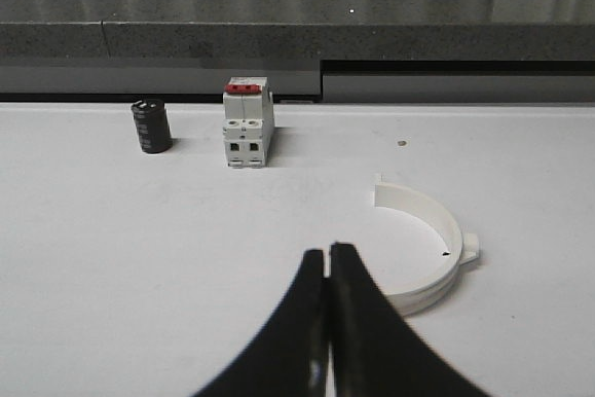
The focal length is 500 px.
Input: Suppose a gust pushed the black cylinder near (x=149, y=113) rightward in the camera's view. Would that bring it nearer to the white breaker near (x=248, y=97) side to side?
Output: Yes.
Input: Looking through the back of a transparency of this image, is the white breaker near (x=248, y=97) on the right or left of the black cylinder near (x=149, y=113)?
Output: Left.
